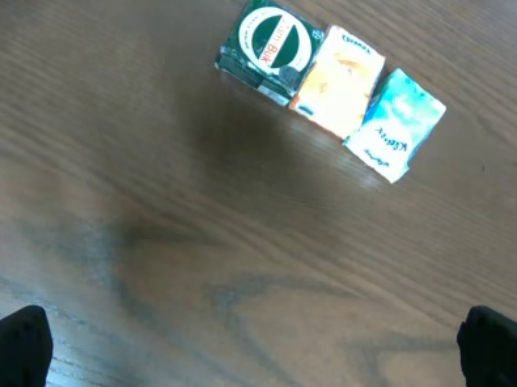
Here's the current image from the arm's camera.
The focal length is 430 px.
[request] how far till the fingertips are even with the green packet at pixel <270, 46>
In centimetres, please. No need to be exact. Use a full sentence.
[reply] Projected onto the approach axis, the distance from the fingertips to the green packet at pixel <270, 46> comes to 25 cm.
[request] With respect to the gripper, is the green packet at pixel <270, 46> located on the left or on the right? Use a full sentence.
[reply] The green packet at pixel <270, 46> is positioned to the gripper's right.
